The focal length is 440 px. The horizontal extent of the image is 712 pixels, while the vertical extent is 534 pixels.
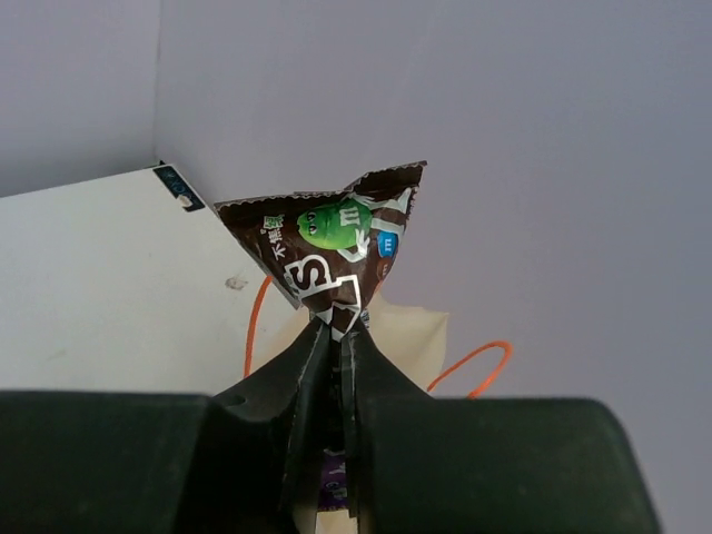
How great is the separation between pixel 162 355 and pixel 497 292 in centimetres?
39.6

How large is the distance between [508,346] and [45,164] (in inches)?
26.94

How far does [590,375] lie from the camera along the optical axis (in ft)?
1.280

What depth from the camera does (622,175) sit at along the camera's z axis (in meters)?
0.321

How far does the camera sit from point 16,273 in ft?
1.723

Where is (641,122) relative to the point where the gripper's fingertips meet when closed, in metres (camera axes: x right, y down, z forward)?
(0.208, -0.123, 0.155)

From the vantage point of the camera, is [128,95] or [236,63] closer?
[236,63]

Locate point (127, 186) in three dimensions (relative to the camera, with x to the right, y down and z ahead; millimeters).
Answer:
(-358, -136, 676)

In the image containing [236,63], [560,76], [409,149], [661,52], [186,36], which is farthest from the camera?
[186,36]

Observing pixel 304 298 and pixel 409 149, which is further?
pixel 409 149

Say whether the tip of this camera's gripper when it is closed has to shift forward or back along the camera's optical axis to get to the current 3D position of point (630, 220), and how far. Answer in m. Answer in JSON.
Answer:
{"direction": "forward", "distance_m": 0.178}

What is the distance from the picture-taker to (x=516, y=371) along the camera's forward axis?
44.1cm

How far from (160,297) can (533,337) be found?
459 mm

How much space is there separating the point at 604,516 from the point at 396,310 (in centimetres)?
34.9

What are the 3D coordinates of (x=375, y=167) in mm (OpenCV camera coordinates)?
(21, -115, 470)

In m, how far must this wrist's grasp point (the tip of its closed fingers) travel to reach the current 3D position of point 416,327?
0.229

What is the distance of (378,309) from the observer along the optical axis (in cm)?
37.8

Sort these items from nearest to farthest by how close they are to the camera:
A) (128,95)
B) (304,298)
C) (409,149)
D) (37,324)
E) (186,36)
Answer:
(304,298)
(409,149)
(37,324)
(186,36)
(128,95)

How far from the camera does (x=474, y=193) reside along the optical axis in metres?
0.405

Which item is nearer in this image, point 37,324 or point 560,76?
point 560,76

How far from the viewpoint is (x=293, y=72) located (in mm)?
497

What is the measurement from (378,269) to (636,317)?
31.3 centimetres

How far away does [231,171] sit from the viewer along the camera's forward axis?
0.642 m

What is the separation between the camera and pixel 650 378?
35.6cm

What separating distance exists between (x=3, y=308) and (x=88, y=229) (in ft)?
0.492

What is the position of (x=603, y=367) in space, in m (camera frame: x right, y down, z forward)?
(0.217, 0.083, 0.380)

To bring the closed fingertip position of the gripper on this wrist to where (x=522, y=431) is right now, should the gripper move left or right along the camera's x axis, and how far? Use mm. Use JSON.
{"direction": "right", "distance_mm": 19}
